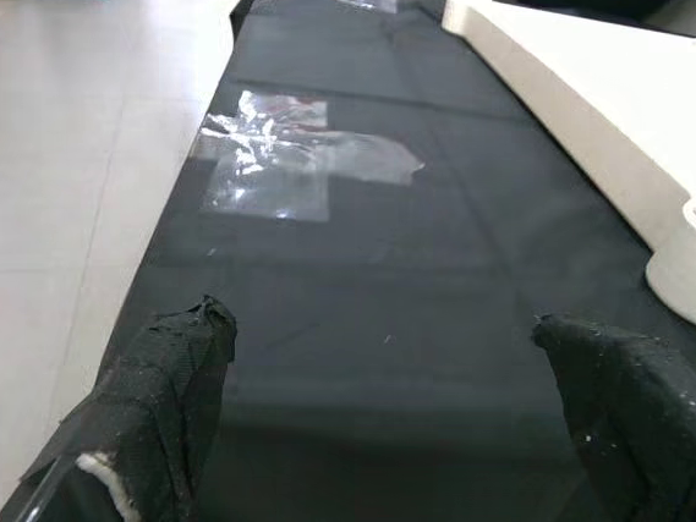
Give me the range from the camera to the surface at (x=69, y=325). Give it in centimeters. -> About 97.6 cm from the camera.
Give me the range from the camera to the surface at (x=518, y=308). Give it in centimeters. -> About 19.9 cm from the camera.
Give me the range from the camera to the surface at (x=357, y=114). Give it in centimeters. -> About 33.1 cm from the camera.
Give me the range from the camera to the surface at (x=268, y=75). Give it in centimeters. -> About 36.1 cm from the camera.
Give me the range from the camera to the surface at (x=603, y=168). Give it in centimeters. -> About 29.0 cm from the camera.
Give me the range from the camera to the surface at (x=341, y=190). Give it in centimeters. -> About 25.1 cm from the camera.
